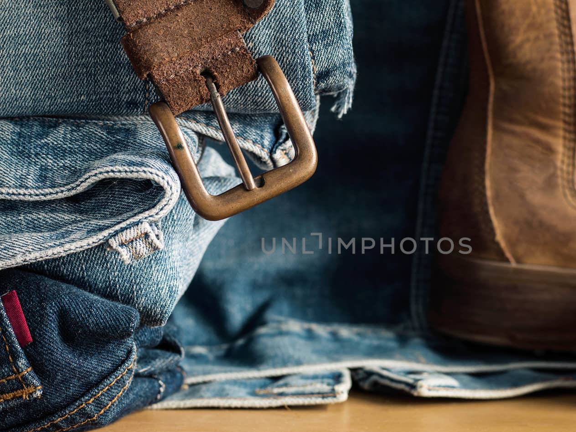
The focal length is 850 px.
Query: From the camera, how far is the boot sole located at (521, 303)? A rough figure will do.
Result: 42 cm
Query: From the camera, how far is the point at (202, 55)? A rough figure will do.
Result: 31 cm
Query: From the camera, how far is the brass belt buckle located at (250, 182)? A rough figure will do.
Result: 31 cm
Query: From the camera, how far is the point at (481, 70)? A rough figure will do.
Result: 43 cm
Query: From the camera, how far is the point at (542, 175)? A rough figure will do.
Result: 42 cm
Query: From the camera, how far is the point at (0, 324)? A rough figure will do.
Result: 30 cm
